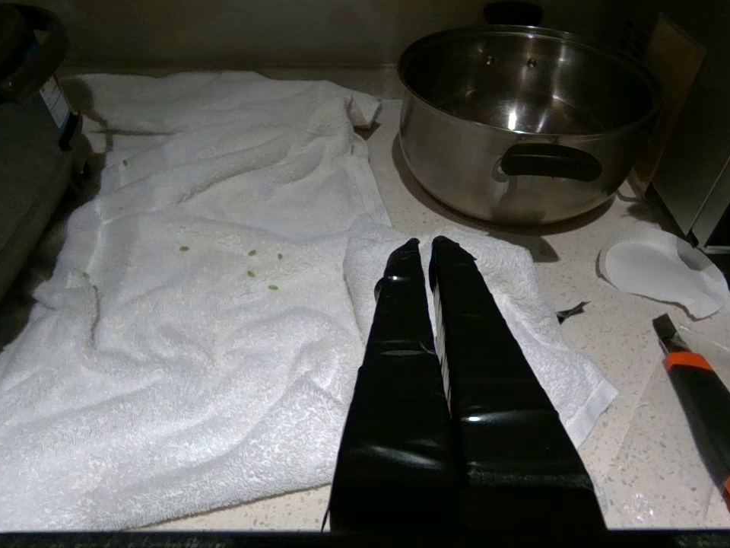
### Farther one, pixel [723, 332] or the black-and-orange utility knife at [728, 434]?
pixel [723, 332]

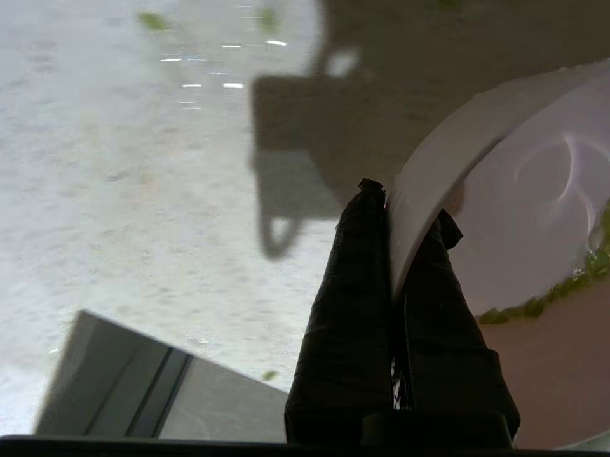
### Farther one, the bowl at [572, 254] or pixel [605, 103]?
the bowl at [572, 254]

